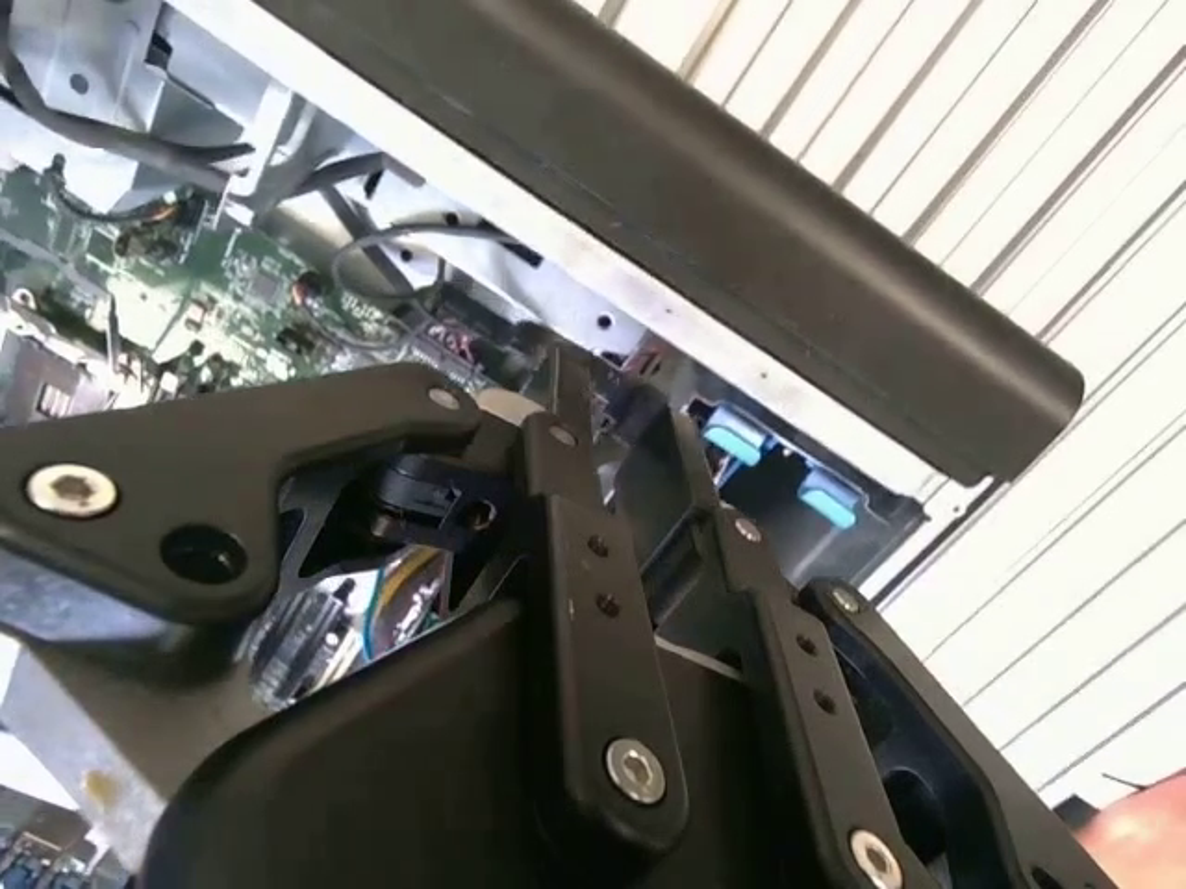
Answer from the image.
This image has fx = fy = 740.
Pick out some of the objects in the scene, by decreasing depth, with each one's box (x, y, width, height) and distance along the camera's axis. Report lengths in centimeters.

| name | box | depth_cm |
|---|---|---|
| green circuit board | [0, 170, 411, 215] | 34.7 |
| black cable | [44, 159, 136, 67] | 33.4 |
| black cable | [330, 222, 189, 82] | 24.4 |
| black cable | [284, 152, 100, 48] | 22.4 |
| black cable | [0, 4, 252, 189] | 21.2 |
| blue plastic latch | [799, 469, 61, 61] | 19.7 |
| blue plastic latch | [704, 406, 61, 61] | 19.4 |
| black plastic bar | [259, 0, 823, 483] | 16.1 |

